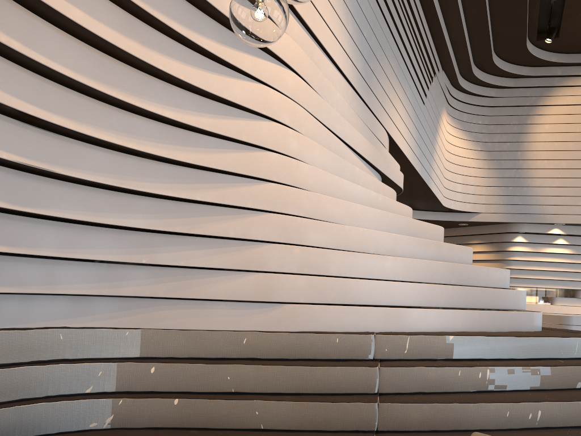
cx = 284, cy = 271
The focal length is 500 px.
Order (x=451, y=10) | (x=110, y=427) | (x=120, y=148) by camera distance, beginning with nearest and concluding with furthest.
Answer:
(x=120, y=148), (x=110, y=427), (x=451, y=10)

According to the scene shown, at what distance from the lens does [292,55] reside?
307cm

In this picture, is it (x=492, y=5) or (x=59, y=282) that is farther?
(x=492, y=5)

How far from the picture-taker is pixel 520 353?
3615 millimetres

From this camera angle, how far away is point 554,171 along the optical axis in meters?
9.86

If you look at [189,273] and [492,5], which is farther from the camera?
[492,5]

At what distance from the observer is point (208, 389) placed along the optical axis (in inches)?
110

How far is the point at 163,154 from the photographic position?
2537mm

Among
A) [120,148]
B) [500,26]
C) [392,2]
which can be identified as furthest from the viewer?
[500,26]

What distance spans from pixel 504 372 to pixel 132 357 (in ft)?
7.75

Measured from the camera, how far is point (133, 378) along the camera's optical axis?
2.72m

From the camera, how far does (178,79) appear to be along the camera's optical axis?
247 cm

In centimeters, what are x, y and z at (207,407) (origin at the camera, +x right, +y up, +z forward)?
(-42, -74, 272)

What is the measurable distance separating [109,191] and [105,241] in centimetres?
26

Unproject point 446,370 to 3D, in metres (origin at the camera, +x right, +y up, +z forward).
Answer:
(1.02, -0.62, 3.16)

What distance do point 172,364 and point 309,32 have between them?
7.65 ft

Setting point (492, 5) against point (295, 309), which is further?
point (492, 5)

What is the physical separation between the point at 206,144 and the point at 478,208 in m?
8.57

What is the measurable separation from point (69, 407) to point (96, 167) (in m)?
1.21

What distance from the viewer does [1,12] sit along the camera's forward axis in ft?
5.77

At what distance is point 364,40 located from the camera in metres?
4.42

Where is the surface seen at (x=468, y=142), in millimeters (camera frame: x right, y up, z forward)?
(3705, 2600, 10060)

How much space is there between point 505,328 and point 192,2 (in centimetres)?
323
